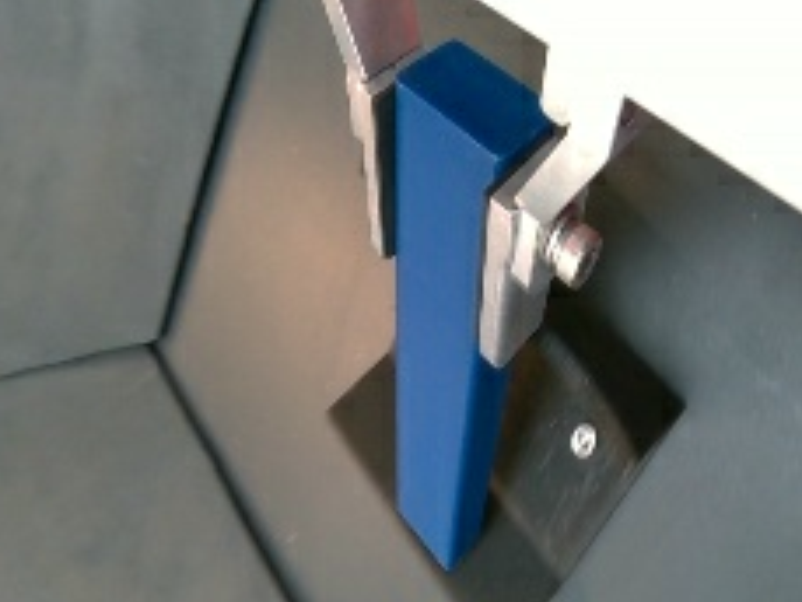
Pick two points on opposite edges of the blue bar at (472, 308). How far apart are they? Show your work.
Actual size ≈ 15.0 cm
Opposite edges: (472, 54), (472, 540)
Size in the image = 540 - 54 = 486 px
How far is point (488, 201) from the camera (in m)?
0.121
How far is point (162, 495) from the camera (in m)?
0.374
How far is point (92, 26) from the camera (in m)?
0.318
